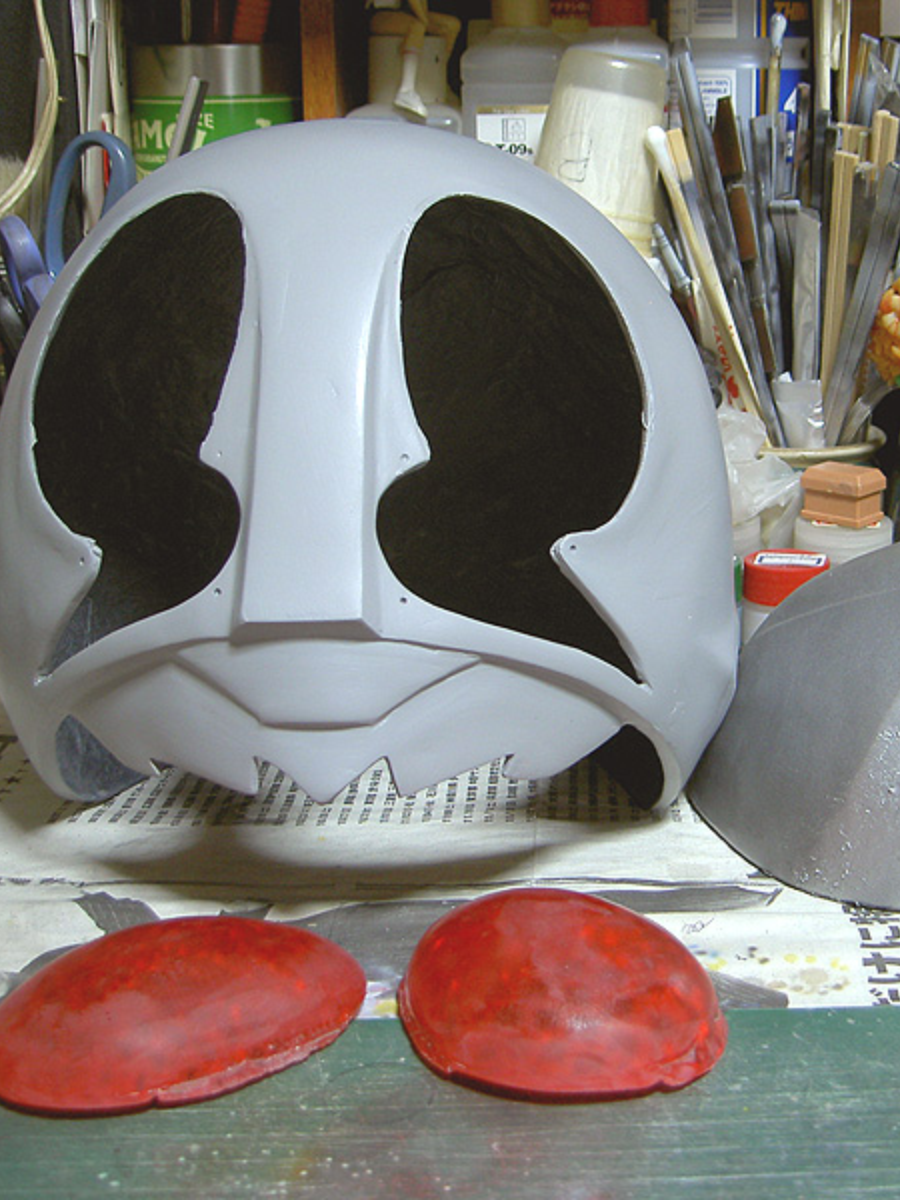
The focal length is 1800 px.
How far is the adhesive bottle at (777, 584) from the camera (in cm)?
68.7
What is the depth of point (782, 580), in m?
0.67
